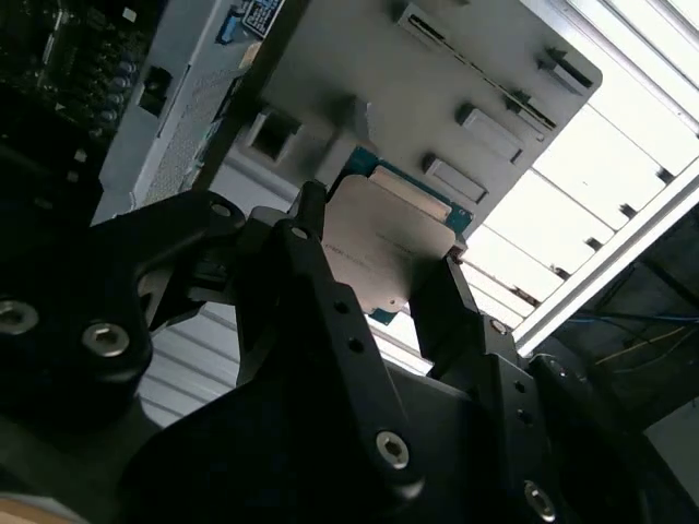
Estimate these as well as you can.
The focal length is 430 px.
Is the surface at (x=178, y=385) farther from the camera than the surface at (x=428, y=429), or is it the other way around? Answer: surface at (x=178, y=385)
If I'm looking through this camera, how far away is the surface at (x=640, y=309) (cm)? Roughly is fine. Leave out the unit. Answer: 140
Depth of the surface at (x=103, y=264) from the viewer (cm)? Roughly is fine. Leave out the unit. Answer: 7
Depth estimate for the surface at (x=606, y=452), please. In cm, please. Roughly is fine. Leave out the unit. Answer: 9
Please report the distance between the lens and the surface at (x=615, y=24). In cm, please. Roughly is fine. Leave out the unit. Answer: 31
